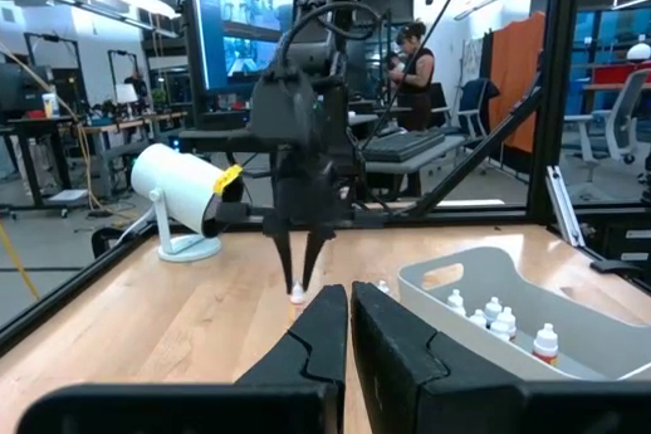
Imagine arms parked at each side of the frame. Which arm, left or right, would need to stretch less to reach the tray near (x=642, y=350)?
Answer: Right.
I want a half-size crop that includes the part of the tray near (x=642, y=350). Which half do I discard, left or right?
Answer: Left.
